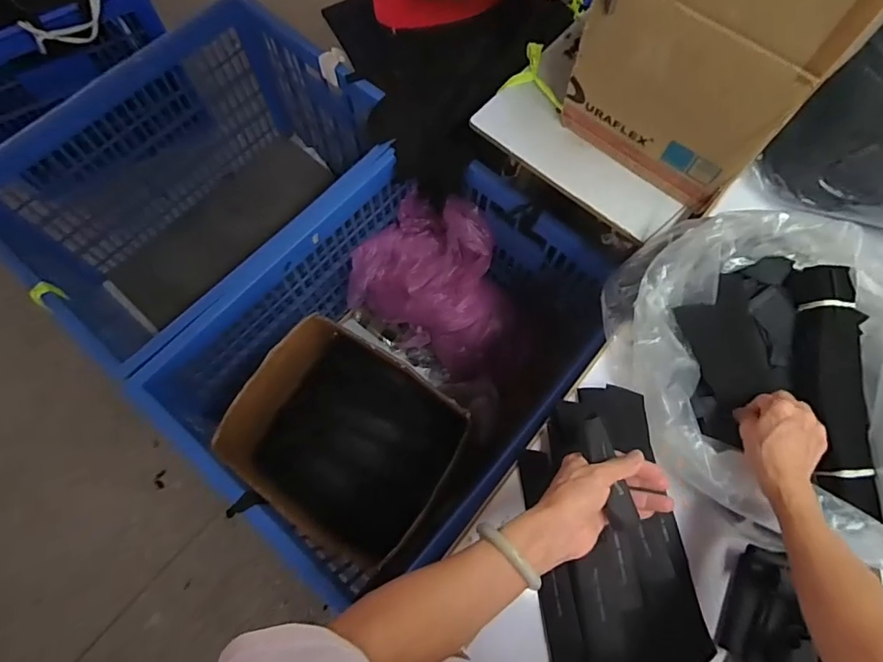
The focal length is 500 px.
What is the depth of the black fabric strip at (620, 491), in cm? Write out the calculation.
Endpoints: (587, 417), (628, 530)
True size: about 11.3 cm
Apparent size = sqrt((628 - 587)^2 + (530 - 417)^2) = 120 px
Distance = focal length * true size / apparent size = 500 * 11.3 / 120 = 47.1 cm
